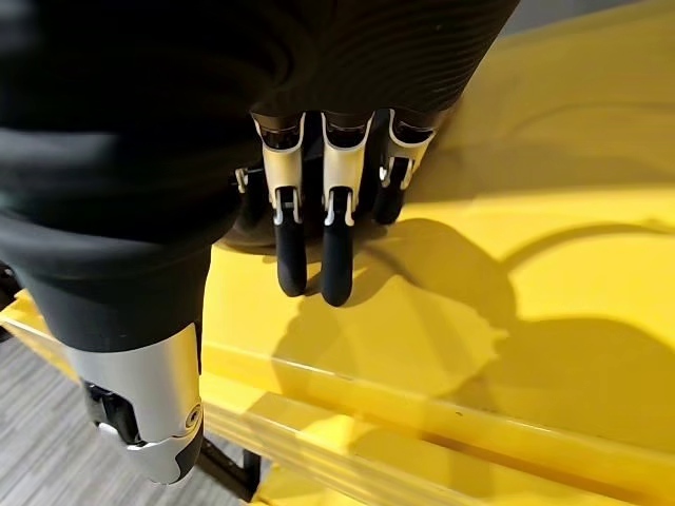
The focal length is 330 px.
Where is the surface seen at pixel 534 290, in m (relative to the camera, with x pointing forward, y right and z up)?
(0.127, 0.081, -0.008)

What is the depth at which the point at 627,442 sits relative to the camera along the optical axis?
0.287 ft

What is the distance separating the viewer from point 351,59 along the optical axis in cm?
6.8

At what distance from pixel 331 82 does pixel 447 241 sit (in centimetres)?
10.7

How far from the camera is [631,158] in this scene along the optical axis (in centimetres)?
15.3

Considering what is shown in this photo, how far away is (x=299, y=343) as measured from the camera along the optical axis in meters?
0.15

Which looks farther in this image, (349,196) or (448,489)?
(349,196)

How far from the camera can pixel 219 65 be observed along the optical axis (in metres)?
0.05

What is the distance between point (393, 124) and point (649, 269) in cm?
10.4

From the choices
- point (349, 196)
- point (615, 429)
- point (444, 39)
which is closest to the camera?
point (444, 39)

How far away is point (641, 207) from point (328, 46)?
0.15 meters

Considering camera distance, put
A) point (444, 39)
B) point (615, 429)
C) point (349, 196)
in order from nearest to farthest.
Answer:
point (444, 39) → point (615, 429) → point (349, 196)

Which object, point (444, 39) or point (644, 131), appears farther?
point (644, 131)

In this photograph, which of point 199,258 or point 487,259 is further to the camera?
point 487,259

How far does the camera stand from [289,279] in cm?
14.7

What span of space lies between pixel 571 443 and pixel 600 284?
0.06m

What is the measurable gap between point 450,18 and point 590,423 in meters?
0.11

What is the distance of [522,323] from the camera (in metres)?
0.12

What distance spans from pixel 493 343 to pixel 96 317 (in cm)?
11.8

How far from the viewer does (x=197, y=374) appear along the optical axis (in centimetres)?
9.1

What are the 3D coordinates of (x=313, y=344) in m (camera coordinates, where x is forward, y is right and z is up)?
(0.146, -0.003, -0.033)

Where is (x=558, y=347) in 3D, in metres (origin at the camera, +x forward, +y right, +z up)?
(0.110, 0.078, -0.026)

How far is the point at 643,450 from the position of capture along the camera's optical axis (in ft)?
0.28
